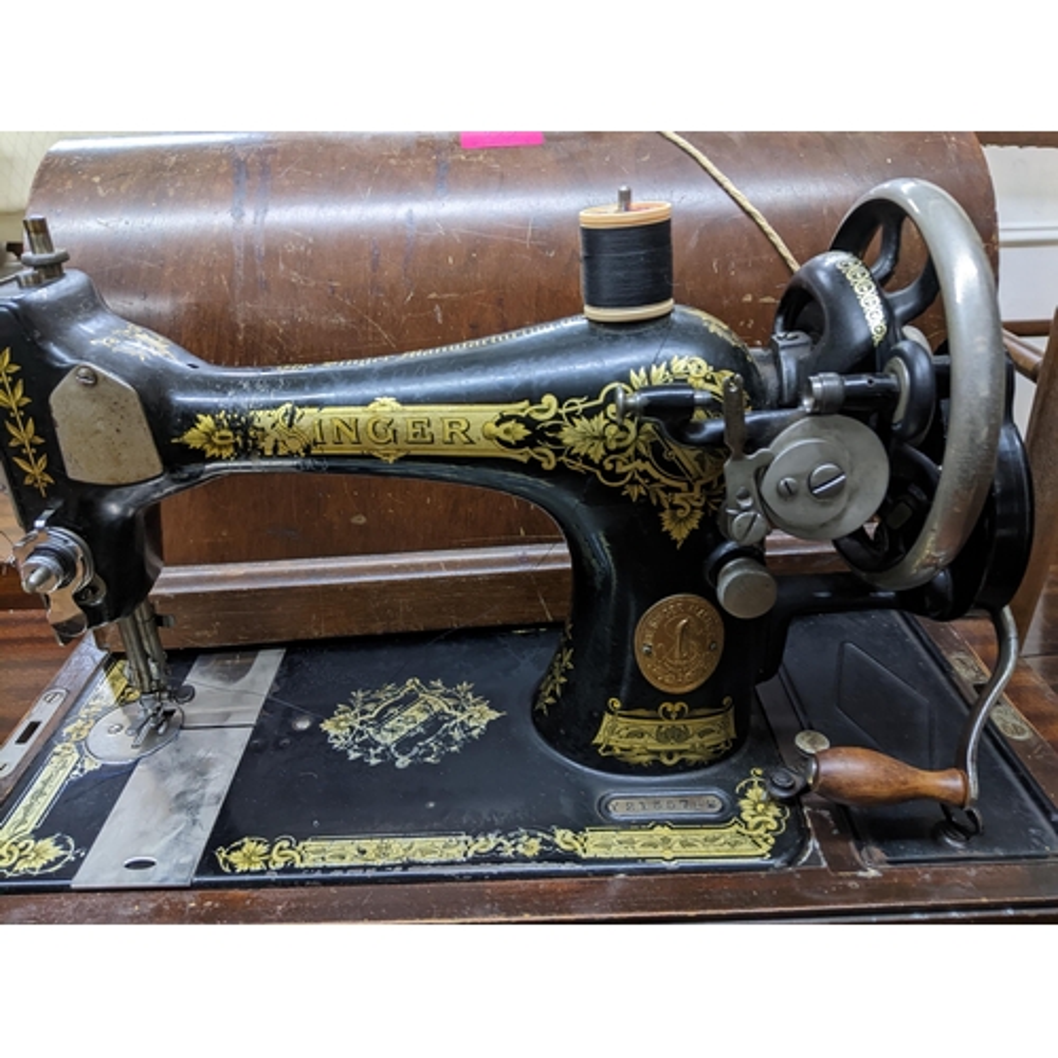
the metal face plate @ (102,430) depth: 51 cm
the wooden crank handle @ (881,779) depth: 51 cm
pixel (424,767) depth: 56 cm
